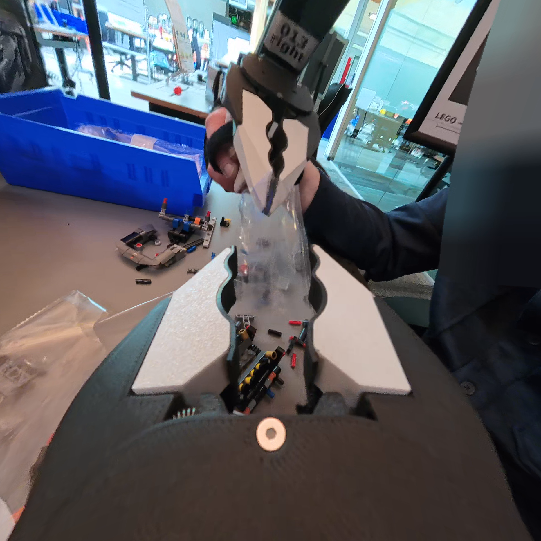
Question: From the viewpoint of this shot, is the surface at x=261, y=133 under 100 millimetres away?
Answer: no

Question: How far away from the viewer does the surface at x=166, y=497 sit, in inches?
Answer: 1.6 inches

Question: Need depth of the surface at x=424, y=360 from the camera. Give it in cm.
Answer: 6.8 centimetres

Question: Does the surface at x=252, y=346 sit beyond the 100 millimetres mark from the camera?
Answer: yes

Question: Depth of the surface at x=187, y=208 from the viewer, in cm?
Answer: 39.5 centimetres

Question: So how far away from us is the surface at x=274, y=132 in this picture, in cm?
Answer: 19.6 centimetres

